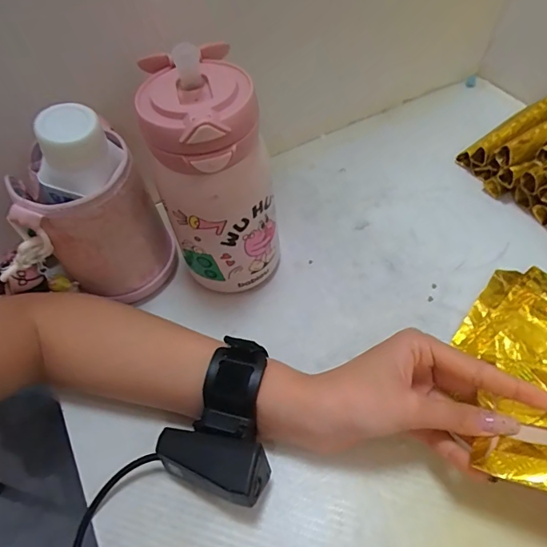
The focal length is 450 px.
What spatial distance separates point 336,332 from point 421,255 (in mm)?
113

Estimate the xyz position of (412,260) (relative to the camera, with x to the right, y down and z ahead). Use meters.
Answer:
(0.125, -0.012, 0.400)

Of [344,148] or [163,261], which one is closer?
[163,261]

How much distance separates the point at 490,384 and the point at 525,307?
0.334ft

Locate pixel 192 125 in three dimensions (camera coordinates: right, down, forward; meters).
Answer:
(-0.045, -0.083, 0.250)

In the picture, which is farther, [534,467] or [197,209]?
[197,209]

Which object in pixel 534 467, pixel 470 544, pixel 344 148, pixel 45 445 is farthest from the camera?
pixel 45 445

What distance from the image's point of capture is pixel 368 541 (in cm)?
27.5

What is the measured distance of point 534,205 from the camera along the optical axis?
41.1 centimetres

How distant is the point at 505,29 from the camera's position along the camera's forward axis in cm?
50.8

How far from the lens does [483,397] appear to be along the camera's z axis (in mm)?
274

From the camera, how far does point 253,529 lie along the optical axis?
287 mm

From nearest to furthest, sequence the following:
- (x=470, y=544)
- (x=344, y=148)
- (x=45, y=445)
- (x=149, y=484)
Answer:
(x=470, y=544)
(x=149, y=484)
(x=344, y=148)
(x=45, y=445)

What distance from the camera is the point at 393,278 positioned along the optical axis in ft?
1.28

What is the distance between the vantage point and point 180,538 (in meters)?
0.29

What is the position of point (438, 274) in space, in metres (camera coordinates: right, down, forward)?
(0.144, 0.001, 0.389)

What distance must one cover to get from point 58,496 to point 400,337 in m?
1.41

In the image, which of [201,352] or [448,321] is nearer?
[201,352]

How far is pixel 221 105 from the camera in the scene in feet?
0.86

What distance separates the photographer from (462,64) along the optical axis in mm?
534

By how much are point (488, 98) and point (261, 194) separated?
360mm

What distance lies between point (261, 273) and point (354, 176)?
169mm

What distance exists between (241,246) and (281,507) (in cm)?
18.2
